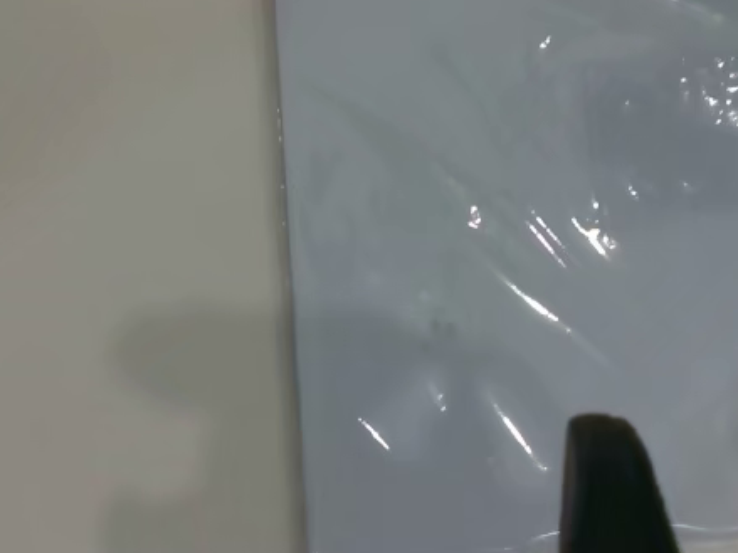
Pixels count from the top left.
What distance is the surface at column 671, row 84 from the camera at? 0.372 m
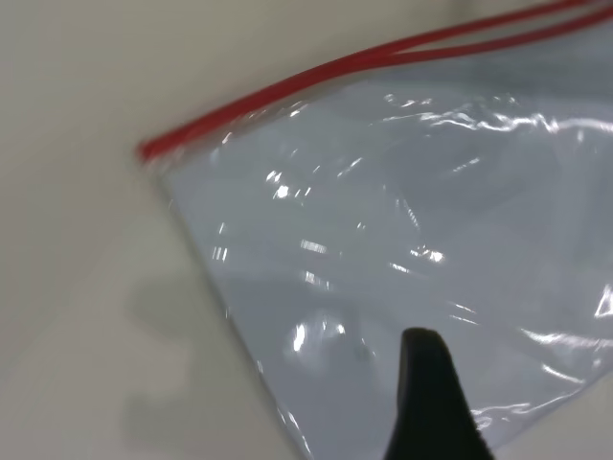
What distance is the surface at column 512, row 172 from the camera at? 0.340 m
